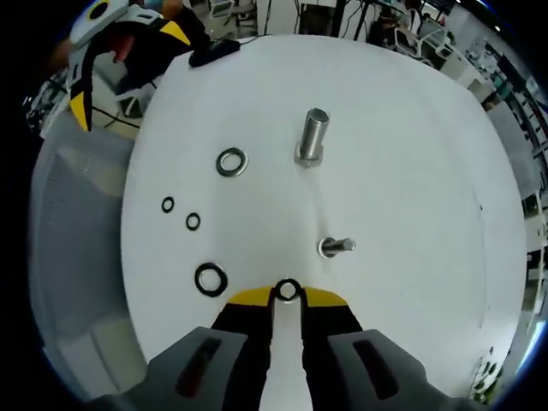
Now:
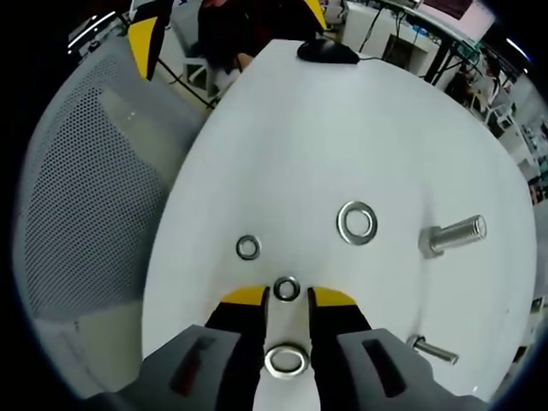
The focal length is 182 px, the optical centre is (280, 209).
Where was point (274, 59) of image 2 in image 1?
[174, 76]
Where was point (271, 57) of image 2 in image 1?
[172, 76]
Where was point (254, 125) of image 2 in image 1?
[165, 131]
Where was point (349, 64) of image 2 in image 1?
[233, 53]
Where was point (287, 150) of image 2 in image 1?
[185, 137]
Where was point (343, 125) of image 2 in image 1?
[222, 104]
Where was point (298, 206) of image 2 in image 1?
[195, 168]
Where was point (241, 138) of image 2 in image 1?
[158, 143]
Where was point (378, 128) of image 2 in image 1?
[251, 93]
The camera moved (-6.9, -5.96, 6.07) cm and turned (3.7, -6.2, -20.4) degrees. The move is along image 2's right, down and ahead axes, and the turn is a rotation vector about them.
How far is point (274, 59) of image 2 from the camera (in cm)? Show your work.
Match in image 1: (174, 76)
Lens distortion: too large to triangulate
Depth ~ 21.6 cm
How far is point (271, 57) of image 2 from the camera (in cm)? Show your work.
Match in image 1: (172, 76)
Lens distortion: too large to triangulate
Depth ~ 21.8 cm
